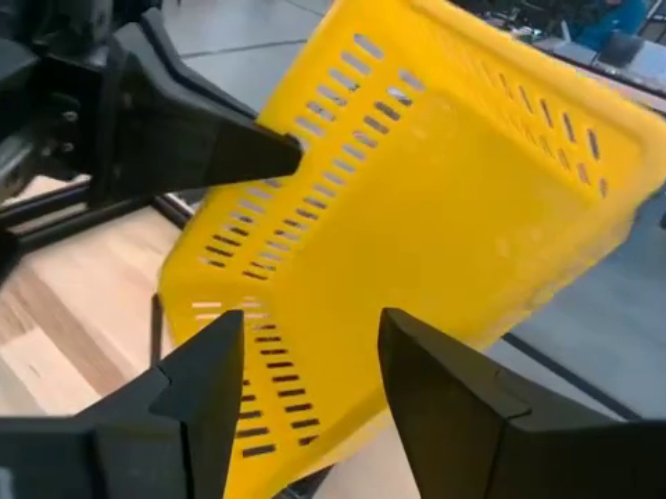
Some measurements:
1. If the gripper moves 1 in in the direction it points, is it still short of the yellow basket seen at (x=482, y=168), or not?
yes
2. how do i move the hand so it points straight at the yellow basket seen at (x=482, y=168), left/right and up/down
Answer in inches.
To point right at the yellow basket seen at (x=482, y=168), I need to shift 2.6 in right and 1.1 in up.
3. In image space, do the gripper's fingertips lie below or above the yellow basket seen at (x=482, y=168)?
In the frame, the gripper's fingertips are below the yellow basket seen at (x=482, y=168).
